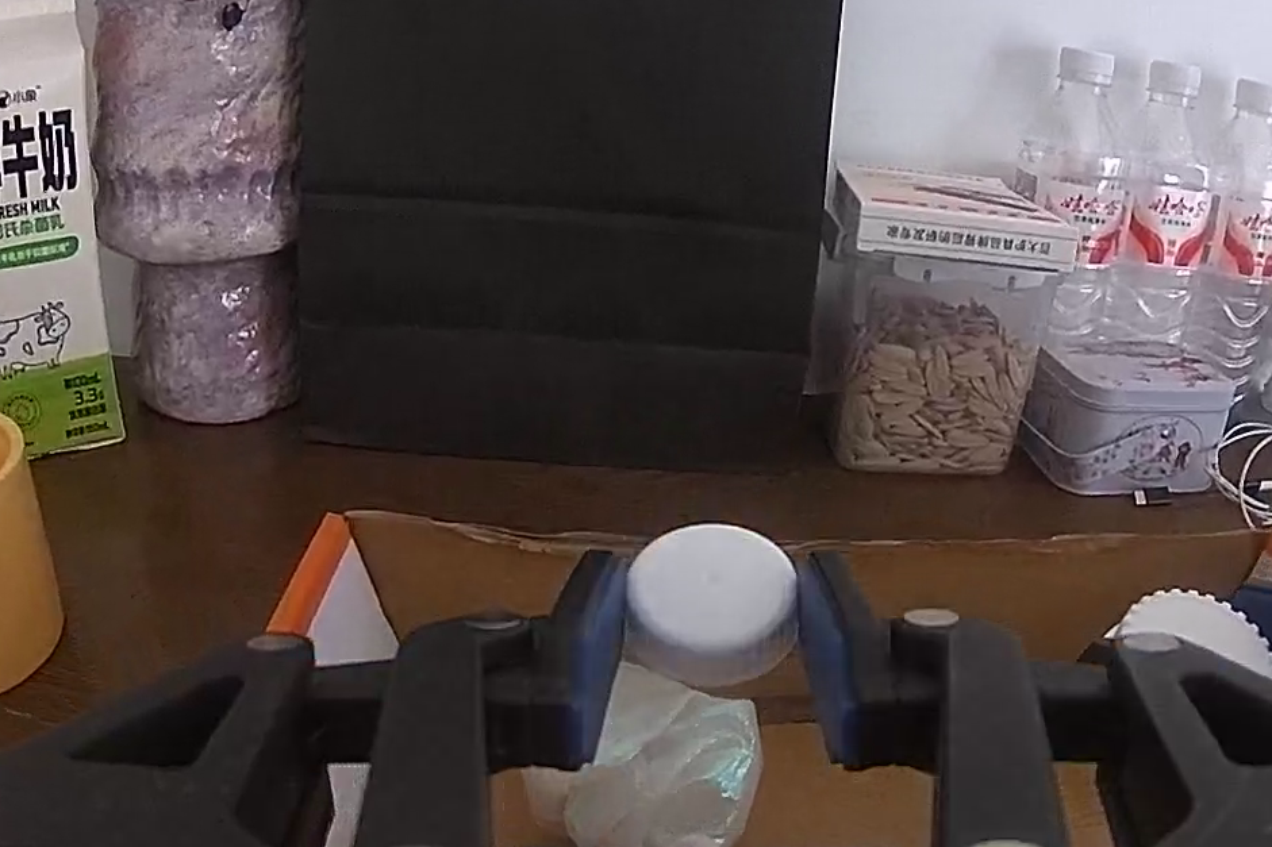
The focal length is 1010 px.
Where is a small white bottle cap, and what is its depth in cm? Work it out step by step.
Pixel: (708, 588)
Edge pixels: (628, 603), (794, 606)
Apparent size = √((794 - 628)² + (606 - 603)²) = 166 px
True size ≈ 2.2 cm
Depth = focal length × true size / apparent size = 1010 × 2.2 / 166 = 13.4 cm
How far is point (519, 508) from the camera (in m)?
0.462
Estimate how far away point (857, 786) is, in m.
0.299
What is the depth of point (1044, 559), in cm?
32.2
